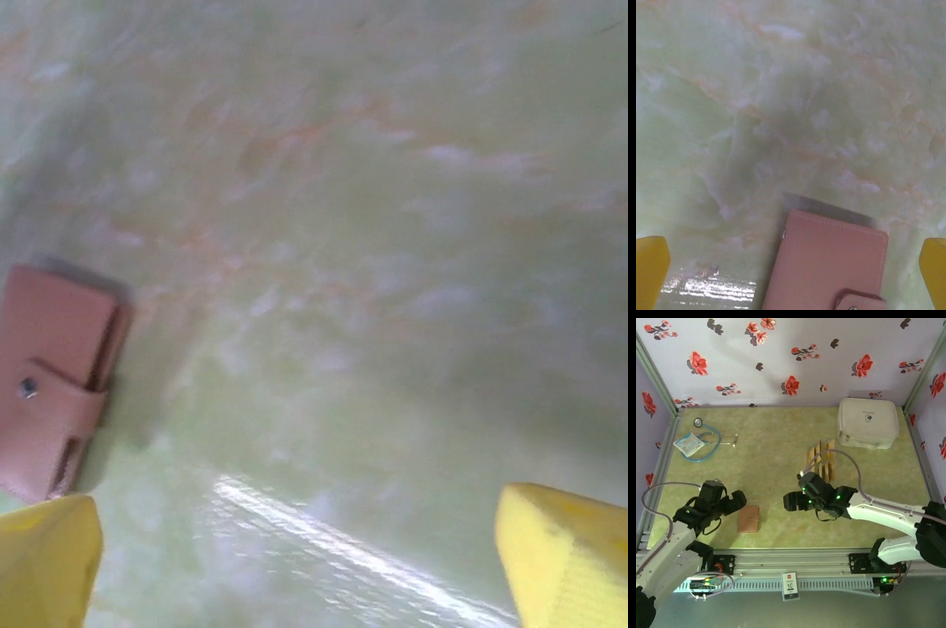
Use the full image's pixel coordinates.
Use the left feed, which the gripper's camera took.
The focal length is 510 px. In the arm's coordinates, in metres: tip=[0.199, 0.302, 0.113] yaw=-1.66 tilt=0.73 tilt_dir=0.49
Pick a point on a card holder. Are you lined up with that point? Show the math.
Card holder: pixel (42, 380)
Where the gripper would land, going straight down: (420, 454)
Gap right in the picture ~ -0.169 m
Gap up in the picture ~ 0.031 m
Picture right, in the arm's axes = (cos(yaw), sin(yaw)) = (cos(-1.66), sin(-1.66)) = (-0.089, -0.996)
Picture up, in the arm's axes = (-sin(yaw), cos(yaw)) = (0.996, -0.089)
Move = gap right * picture right + gap up * picture up = -0.169 * (-0.089, -0.996) + 0.031 * (0.996, -0.089) = (0.046, 0.166) m
Goal = tip + move = (0.199, 0.302) + (0.046, 0.166) = (0.245, 0.468) m
Length of the move = sqrt(0.046**2 + 0.166**2) = 0.172 m
Lined up (within 0.02 m)? 0.172 >= 0.02, so no
